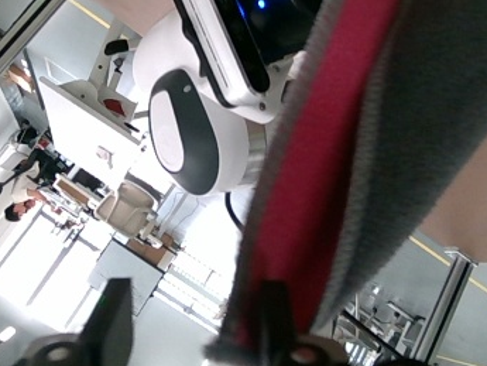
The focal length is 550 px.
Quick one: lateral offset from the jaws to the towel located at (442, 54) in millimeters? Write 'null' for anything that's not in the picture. 75 millimeters to the right.
